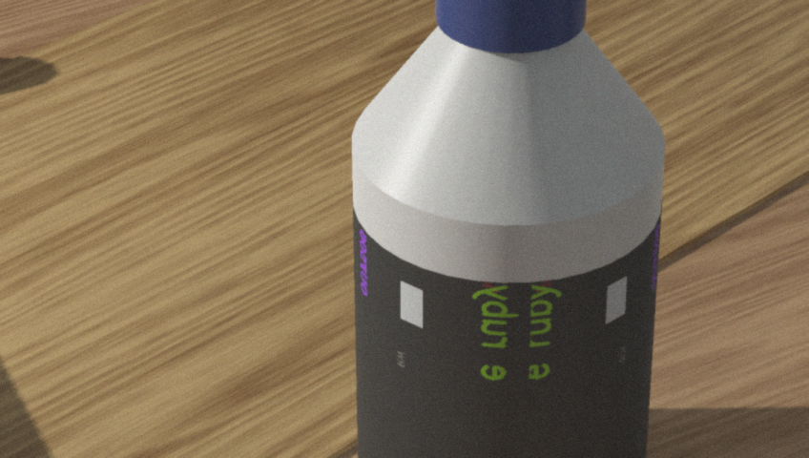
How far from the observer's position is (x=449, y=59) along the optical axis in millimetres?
483

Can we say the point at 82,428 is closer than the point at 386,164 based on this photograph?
No

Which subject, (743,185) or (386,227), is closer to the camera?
(386,227)

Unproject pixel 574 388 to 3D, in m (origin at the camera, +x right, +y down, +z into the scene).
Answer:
(0.035, 0.033, 0.502)

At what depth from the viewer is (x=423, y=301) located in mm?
492

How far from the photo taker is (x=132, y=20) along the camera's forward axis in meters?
0.743

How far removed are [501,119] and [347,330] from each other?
5.58 inches

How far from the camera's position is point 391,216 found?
0.488 metres

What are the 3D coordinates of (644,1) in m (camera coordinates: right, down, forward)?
(0.074, -0.070, 0.751)

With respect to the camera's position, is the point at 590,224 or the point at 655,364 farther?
the point at 655,364

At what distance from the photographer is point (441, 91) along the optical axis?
0.482 meters

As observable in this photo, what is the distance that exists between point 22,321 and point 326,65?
5.84 inches

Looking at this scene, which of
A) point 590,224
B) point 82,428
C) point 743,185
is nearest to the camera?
point 590,224

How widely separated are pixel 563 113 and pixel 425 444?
8.0 centimetres

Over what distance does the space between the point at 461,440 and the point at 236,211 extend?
0.164 m

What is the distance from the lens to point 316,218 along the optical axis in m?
0.650

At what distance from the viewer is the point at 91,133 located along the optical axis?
687mm

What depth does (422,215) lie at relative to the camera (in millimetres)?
481

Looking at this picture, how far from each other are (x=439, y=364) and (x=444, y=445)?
0.021m

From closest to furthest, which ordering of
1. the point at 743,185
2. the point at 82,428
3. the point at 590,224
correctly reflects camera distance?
the point at 590,224 < the point at 82,428 < the point at 743,185

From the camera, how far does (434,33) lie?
0.492 m

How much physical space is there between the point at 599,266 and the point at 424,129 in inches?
1.76

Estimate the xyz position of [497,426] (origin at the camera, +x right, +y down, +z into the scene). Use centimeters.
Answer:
(1.9, 4.1, 50.3)
